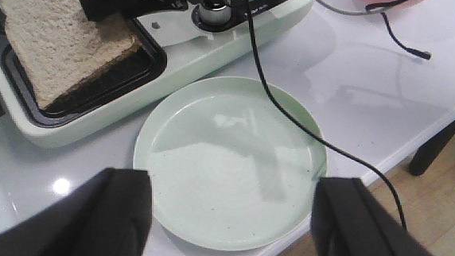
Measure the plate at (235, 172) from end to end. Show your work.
True size ≈ 17.8 cm
Endpoints: (160, 103), (289, 232)
Size in the image = √((289 - 160)² + (232 - 103)²) = 182 px
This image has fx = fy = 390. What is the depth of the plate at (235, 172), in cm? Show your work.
Distance from the camera = focal length × true size / size in the image = 390 × 17.8 / 182 = 38.1 cm
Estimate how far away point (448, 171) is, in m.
1.314
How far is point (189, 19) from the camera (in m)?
0.418
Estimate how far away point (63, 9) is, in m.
0.349
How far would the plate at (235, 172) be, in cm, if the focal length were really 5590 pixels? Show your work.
Distance from the camera = focal length × true size / size in the image = 5590 × 17.8 / 182 = 546.7 cm
